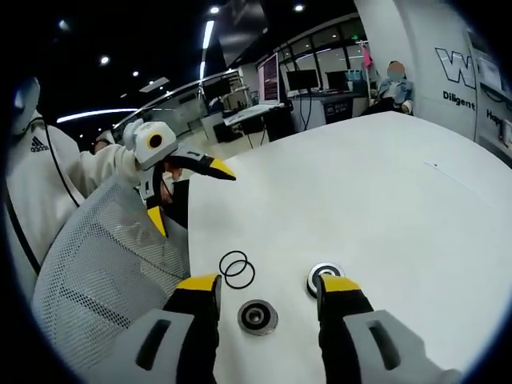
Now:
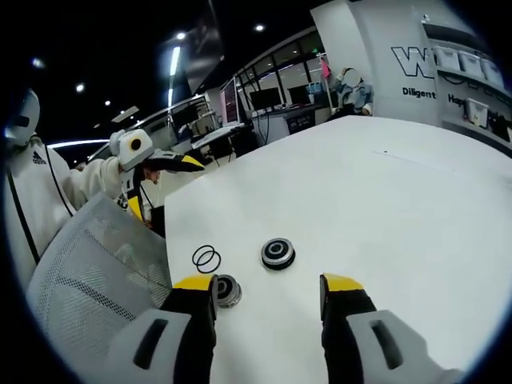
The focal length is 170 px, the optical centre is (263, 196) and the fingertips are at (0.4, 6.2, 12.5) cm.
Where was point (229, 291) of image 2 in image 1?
[266, 322]
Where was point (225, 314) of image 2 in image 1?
[256, 342]
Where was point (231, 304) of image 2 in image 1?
[265, 333]
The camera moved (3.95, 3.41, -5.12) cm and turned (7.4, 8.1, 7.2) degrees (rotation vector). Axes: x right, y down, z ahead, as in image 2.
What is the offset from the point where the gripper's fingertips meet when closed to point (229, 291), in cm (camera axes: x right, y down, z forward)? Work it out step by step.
Match in image 1: (266, 322)
Lens distortion: too large to triangulate
Depth ≈ 17.0 cm
Right of the camera ≈ -3.9 cm
Down from the camera ≈ 10.9 cm
From the fingertips = (right, down, depth) - fingertips = (-3.9, 10.9, 17.0) - (0.4, 6.2, 12.5) = (-4.3, 4.7, 4.5) cm
Between the fingers? no
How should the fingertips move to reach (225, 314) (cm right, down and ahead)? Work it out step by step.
Match in image 1: (256, 342)
Lens distortion: too large to triangulate
Depth ≈ 16.0 cm
Right of the camera ≈ -4.5 cm
Down from the camera ≈ 13.9 cm
From the fingertips = (right, down, depth) - fingertips = (-4.5, 13.9, 16.0) - (0.4, 6.2, 12.5) = (-4.9, 7.7, 3.5) cm
Between the fingers? no
